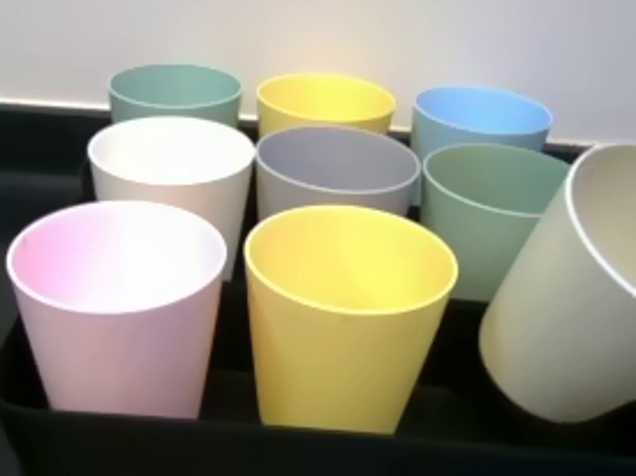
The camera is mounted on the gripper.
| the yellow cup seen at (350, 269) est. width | 7 cm |
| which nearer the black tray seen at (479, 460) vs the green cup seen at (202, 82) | The black tray |
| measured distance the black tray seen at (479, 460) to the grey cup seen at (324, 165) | 17 cm |
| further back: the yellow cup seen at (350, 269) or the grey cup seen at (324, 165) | The grey cup |
